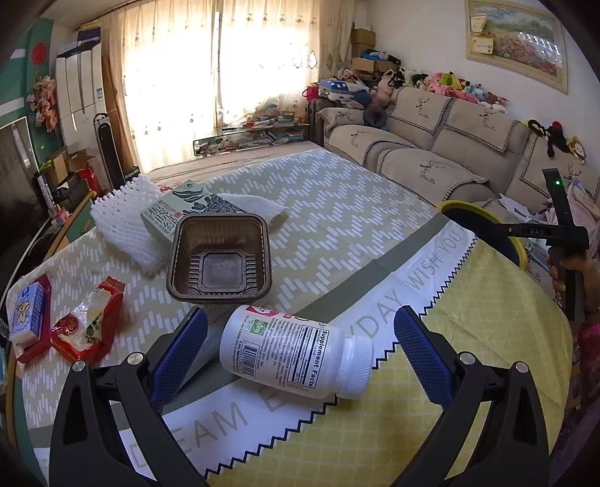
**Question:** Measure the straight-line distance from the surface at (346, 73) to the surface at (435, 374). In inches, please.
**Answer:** Approx. 119.1 inches

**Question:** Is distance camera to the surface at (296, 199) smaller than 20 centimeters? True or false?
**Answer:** False

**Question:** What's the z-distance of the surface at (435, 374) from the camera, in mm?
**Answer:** Approx. 64 millimeters

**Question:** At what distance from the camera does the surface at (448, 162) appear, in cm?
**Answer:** Approx. 118.7 centimeters

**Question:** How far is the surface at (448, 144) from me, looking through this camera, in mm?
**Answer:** Approx. 1364 millimeters

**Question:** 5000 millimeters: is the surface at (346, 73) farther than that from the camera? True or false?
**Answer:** False

